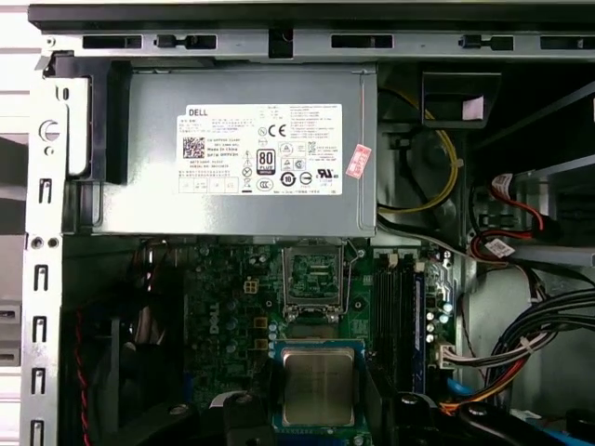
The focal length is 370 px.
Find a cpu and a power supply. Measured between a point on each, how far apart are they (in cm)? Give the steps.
Cpu: at (318, 385), depth ≈ 15.1 cm
Power supply: at (237, 150), depth ≈ 17.2 cm
Difference in the image plane ≈ 10.8 cm
Depth difference = 17.2 - 15.1 = 2.1 cm
Straight-line distance = √(difference in the image plane² + depth difference²) = √(10.8² + 2.1²) = 11.0 cm
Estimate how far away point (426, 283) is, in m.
0.308
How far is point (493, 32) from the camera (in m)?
0.161
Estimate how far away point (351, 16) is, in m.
0.157
